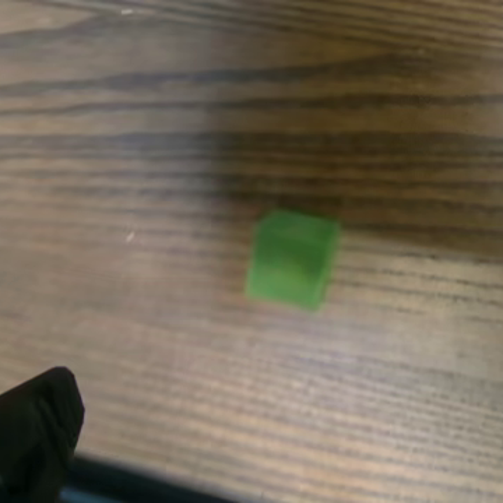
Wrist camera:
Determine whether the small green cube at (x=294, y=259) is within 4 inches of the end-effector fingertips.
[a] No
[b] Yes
b
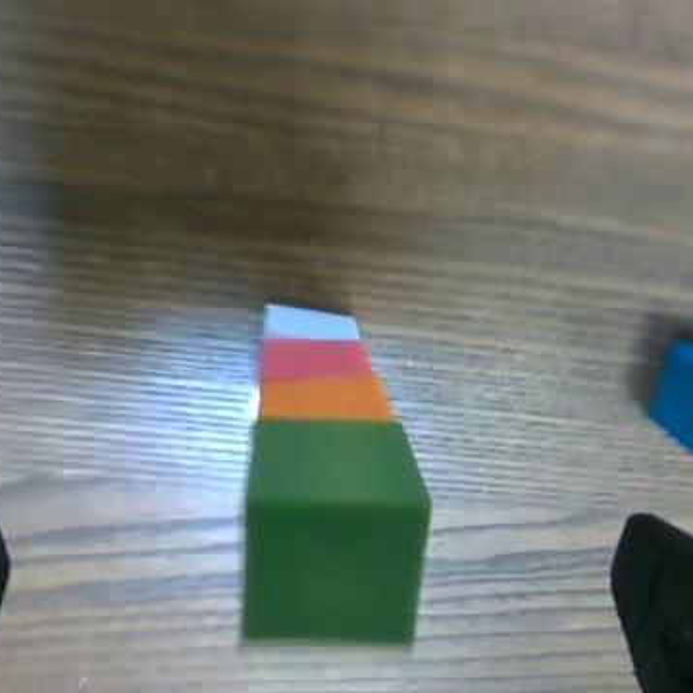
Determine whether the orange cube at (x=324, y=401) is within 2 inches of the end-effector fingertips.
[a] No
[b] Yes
b
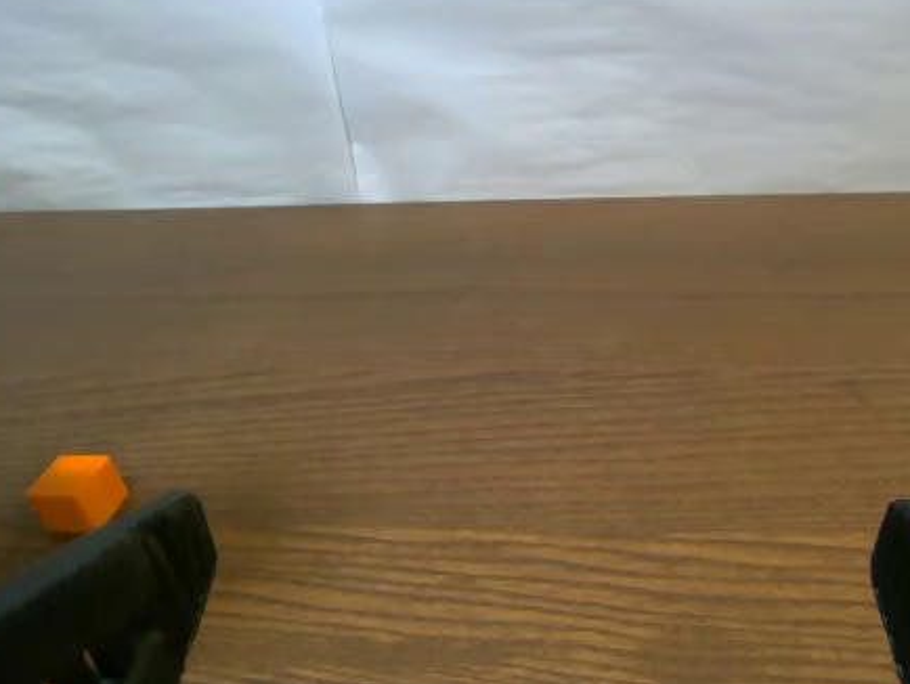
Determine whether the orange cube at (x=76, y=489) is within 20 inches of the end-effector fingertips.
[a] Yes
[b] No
a
